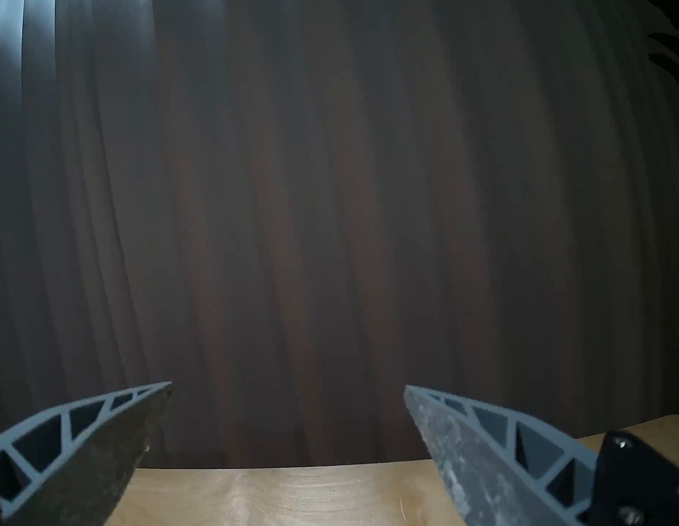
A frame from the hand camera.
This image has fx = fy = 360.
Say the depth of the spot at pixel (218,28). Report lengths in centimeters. Around 93.8 centimeters.
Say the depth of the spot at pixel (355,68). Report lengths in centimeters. Around 88.8 centimeters.
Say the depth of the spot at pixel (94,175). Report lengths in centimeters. Around 98.8 centimeters.
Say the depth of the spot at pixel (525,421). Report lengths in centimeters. Around 7.7 centimeters.
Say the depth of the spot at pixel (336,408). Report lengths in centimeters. Around 93.7 centimeters.
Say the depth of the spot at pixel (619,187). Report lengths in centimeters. Around 82.1 centimeters.
